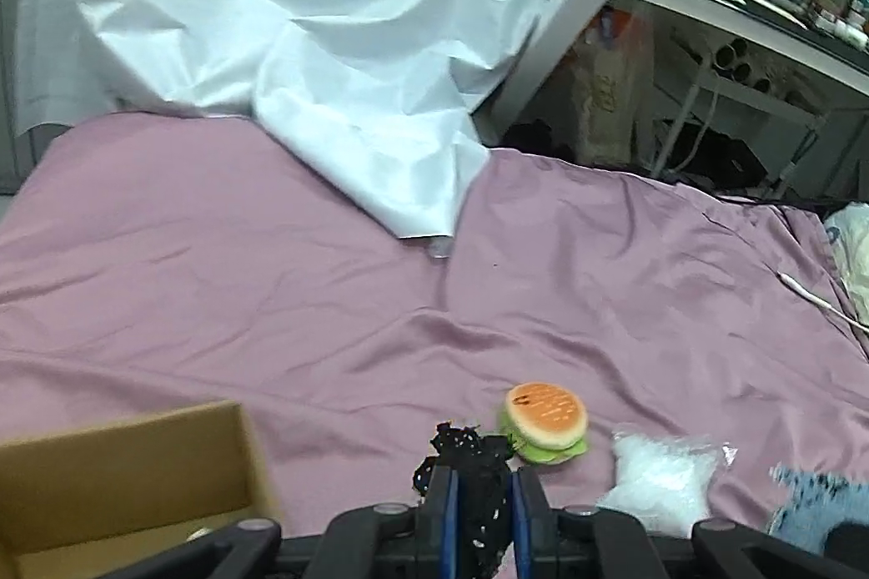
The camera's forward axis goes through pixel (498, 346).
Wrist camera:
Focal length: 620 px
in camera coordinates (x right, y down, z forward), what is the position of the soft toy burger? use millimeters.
[36, 53, 365]

